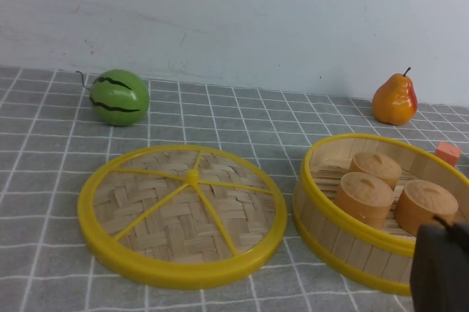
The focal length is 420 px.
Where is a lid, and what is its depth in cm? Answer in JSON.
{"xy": [182, 215], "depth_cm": 42.4}
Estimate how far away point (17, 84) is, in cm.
63.1
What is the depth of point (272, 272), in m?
0.432
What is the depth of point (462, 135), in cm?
81.6
